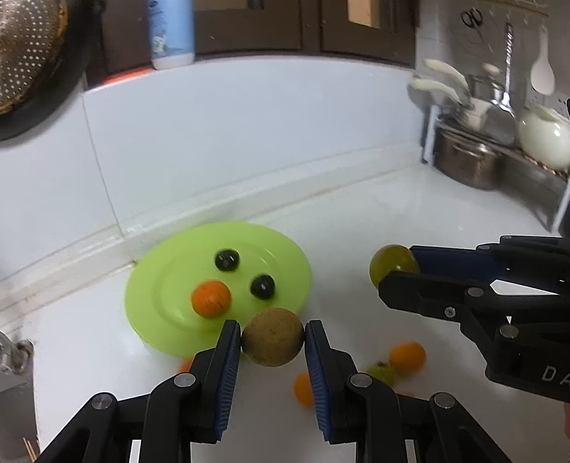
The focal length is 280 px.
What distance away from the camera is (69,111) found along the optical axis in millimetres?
229

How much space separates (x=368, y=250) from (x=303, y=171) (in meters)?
0.184

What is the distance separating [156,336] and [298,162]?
35.3 centimetres

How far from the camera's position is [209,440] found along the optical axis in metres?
0.058

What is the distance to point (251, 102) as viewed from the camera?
0.369m

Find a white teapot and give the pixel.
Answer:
(547, 139)

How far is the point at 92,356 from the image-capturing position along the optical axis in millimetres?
227

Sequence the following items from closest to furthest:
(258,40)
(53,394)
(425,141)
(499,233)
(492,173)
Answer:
(53,394), (258,40), (499,233), (492,173), (425,141)

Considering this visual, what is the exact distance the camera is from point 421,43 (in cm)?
56.6

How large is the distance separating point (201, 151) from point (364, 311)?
11.40 inches

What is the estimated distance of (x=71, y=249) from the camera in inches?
11.82

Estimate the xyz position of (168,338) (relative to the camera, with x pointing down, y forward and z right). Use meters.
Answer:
(0.102, 0.239, -0.113)

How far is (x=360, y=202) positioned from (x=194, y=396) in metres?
0.463

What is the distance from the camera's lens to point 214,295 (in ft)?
0.860

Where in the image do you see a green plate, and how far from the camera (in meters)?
(180,276), 0.324 meters

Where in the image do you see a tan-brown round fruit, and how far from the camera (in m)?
(272, 337), 0.107 m

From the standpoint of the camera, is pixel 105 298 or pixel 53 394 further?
pixel 105 298

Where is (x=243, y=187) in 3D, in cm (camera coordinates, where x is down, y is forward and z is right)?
(-6.9, 42.6, -6.3)

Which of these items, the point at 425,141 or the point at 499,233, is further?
the point at 425,141

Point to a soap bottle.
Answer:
(171, 12)

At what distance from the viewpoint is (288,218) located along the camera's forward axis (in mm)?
445
